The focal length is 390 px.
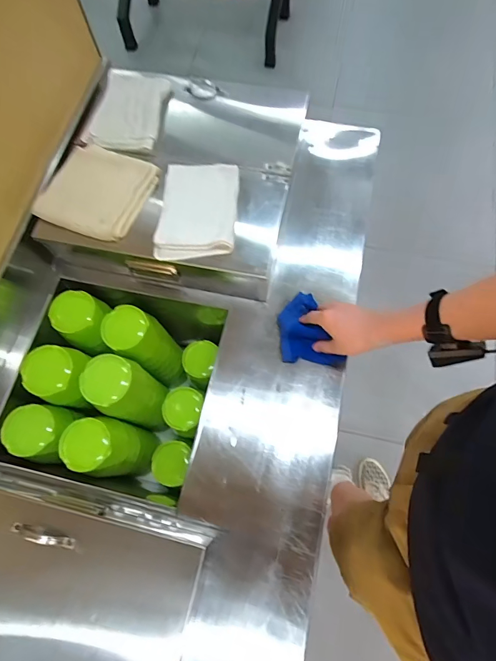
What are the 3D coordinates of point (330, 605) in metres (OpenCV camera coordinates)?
(0.303, 1.006, 1.409)

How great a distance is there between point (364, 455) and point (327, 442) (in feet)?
2.780

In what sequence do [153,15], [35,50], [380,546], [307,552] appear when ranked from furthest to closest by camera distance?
1. [153,15]
2. [35,50]
3. [307,552]
4. [380,546]

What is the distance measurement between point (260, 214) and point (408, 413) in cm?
94.1

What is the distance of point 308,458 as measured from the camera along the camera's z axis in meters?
0.661

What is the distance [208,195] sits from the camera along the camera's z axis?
2.362 ft

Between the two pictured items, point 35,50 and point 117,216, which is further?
point 35,50

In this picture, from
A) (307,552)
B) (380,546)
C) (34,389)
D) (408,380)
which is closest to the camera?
(380,546)

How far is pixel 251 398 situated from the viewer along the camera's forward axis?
0.711m

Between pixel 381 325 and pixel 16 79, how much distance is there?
0.927 meters

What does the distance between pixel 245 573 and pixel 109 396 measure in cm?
36.5

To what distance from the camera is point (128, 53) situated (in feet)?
7.065

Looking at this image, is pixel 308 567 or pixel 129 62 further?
pixel 129 62

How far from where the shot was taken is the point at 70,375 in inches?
27.88

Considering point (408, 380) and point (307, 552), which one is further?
point (408, 380)

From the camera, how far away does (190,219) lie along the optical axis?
0.731 m

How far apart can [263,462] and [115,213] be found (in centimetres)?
51.0

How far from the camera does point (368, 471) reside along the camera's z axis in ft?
4.374

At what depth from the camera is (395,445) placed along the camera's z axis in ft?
4.641

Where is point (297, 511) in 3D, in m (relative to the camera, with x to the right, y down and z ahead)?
(0.080, 0.291, 0.621)

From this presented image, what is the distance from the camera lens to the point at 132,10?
6.910ft

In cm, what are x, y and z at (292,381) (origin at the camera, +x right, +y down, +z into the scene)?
(8.3, 9.6, 72.3)

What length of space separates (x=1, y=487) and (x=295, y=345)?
593 millimetres
